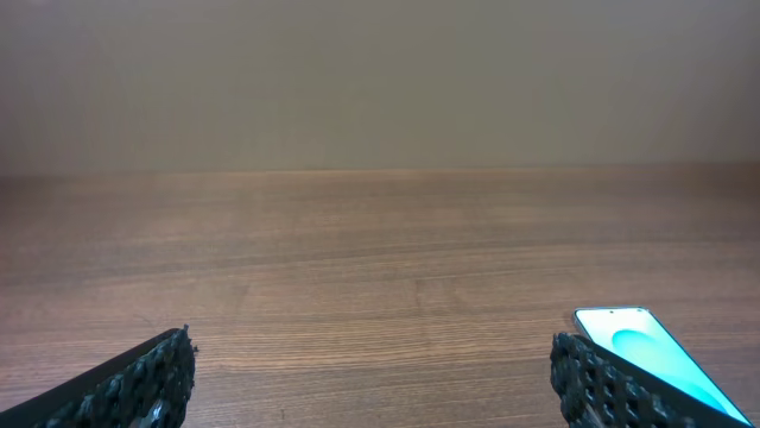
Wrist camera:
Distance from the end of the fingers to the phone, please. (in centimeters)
Around 31.3 cm
